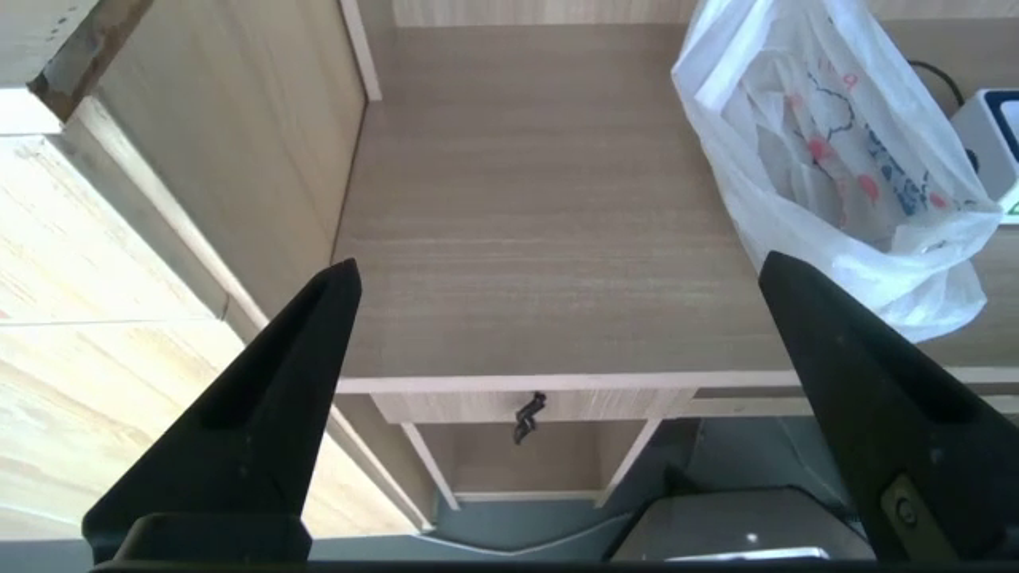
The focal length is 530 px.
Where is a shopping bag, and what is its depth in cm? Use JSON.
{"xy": [844, 144], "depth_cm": 48.5}
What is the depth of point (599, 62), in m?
0.611
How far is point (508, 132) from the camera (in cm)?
54.6
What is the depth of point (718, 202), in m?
0.491
